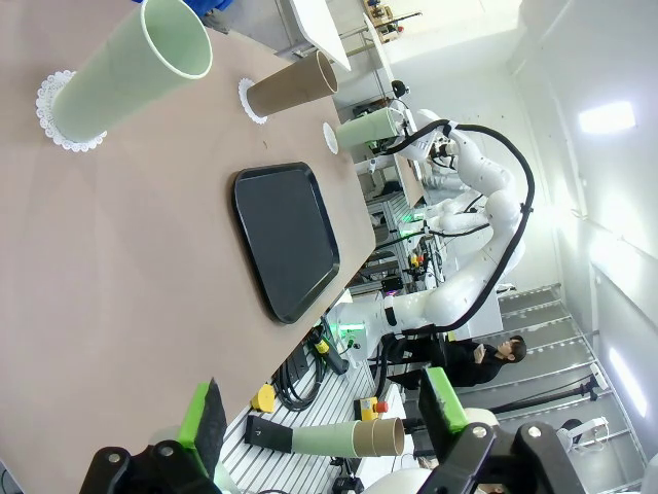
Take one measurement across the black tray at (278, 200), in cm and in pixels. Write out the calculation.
Physical span ≈ 26.2 cm
Edge pixels: (266, 167), (310, 303)
Span in the image = sqrt((310 - 266)^2 + (303 - 167)^2) = 143 px
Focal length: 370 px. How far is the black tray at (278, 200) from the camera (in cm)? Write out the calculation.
Distance from the camera = focal length * physical span / span in the image = 370 * 26.2 / 143 = 67.8 cm
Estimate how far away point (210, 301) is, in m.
0.457
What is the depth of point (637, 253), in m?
2.465
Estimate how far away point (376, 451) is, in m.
0.695
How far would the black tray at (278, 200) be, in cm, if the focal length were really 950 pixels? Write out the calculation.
Distance from the camera = focal length * physical span / span in the image = 950 * 26.2 / 143 = 174.1 cm
